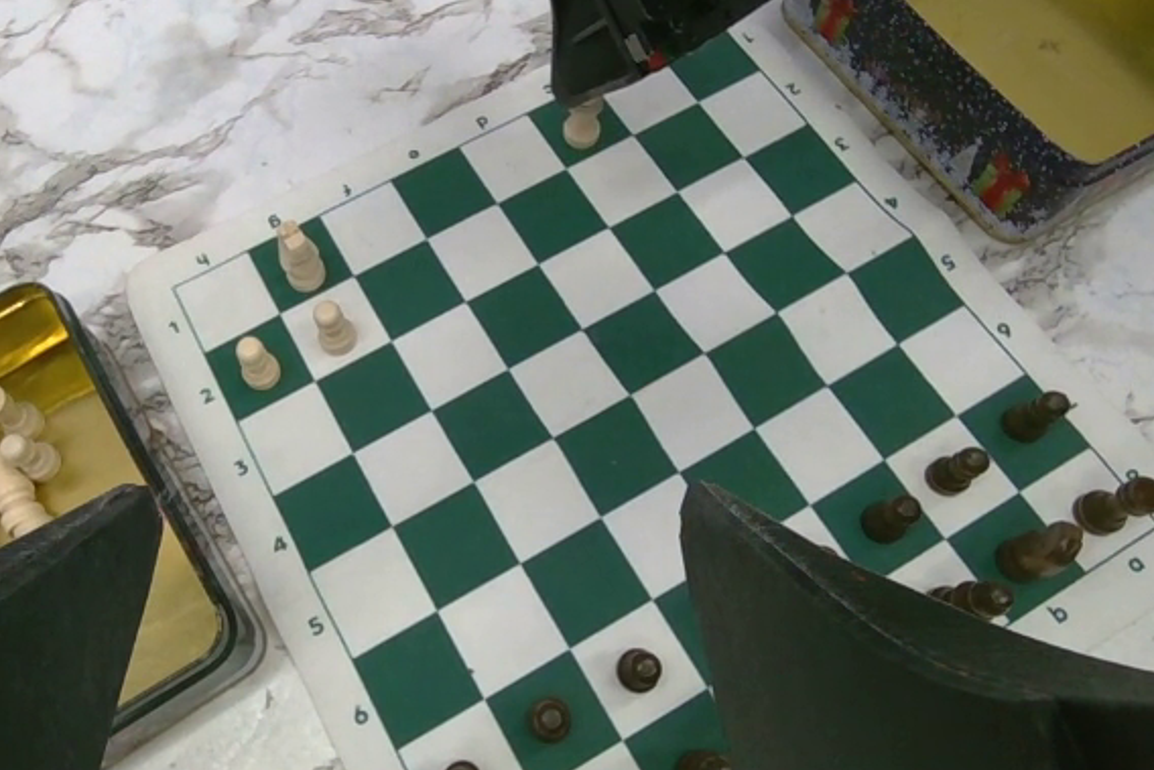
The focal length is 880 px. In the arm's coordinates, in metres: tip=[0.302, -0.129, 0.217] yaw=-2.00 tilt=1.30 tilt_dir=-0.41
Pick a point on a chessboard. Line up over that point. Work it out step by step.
Chessboard: pixel (663, 309)
Going straight down, the gripper lands at: (467, 664)
Offset right in the picture ≈ 0.086 m
Offset up in the picture ≈ 0.146 m
Picture right, in the arm's axes = (cos(yaw), sin(yaw)) = (cos(-2.00), sin(-2.00)) = (-0.416, -0.909)
Picture up, in the arm's axes = (-sin(yaw), cos(yaw)) = (0.909, -0.416)
Move = offset right × picture right + offset up × picture up = 0.086 × (-0.416, -0.909) + 0.146 × (0.909, -0.416) = (0.097, -0.139) m
Goal = tip + move = (0.302, -0.129) + (0.097, -0.139) = (0.399, -0.268) m
Length of the move = √(0.097² + (-0.139)²) = 0.169 m
Lined up before moving (within 0.02 m)? 0.169 ≥ 0.02, so no
